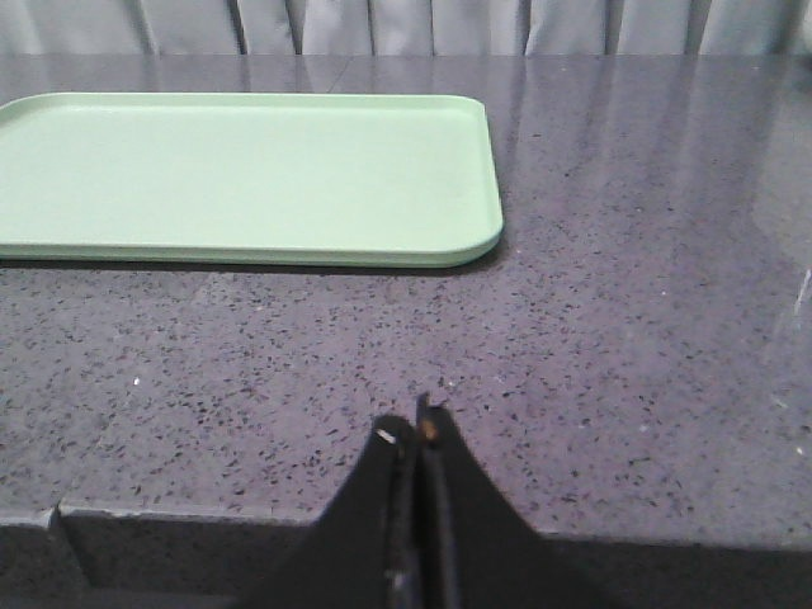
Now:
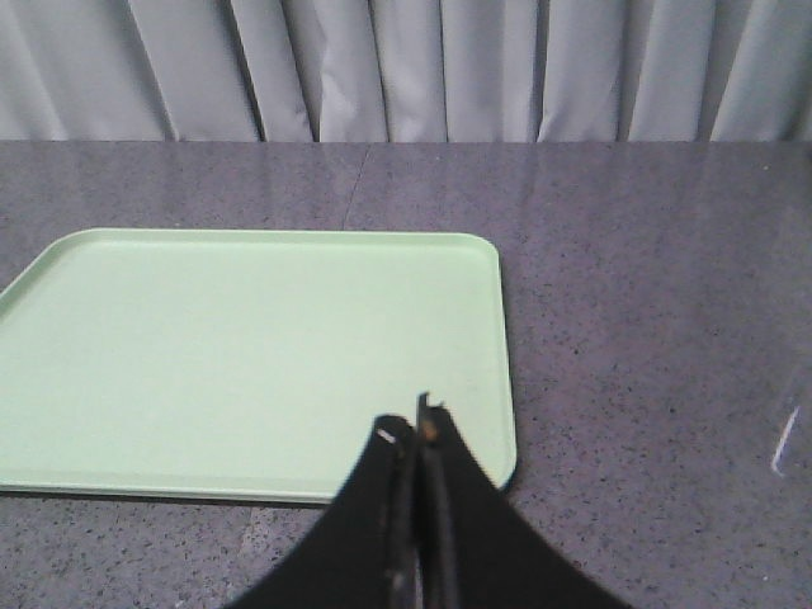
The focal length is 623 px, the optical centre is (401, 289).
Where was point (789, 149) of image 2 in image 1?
[780, 58]
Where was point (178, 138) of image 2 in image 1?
[157, 52]
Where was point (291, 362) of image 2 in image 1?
[261, 178]
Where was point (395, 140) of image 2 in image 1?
[379, 53]
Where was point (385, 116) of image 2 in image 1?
[370, 29]
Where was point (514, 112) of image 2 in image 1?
[501, 24]
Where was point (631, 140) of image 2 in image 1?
[620, 53]
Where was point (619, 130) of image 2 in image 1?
[607, 44]
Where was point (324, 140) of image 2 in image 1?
[306, 53]
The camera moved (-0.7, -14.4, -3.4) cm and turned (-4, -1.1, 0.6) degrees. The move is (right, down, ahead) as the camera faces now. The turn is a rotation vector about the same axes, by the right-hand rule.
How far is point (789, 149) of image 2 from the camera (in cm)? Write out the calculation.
In image 1: (780, 58)
Lens distortion: small
Without the rotation = (780, 58) rotated by (4, 1.1, -0.6) degrees = (805, 0)
Disparity in y = 0 - 149 = -149 px
Pixels from centre = 0 - 289 = -289 px
Depth = (focal length * move down - pixels from centre * move ahead) / disparity = (623 * (-14.4) - (-289) * (-3.4)) / (-149) = (-8971.2 - 982.6) / (-149) = -9953.8 / (-149) = 66.8 cm
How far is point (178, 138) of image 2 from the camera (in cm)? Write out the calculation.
In image 1: (157, 52)
Lens distortion: small
Without the rotation = (157, 52) rotated by (4, 1.1, -0.6) degrees = (161, 5)
Disparity in y = 5 - 138 = -133 px
Pixels from centre = 5 - 289 = -284 px
Depth = (focal length * move down - pixels from centre * move ahead) / disparity = (623 * (-14.4) - (-284) * (-3.4)) / (-133) = (-8971.2 - 965.6) / (-133) = -9936.8 / (-133) = 74.7 cm
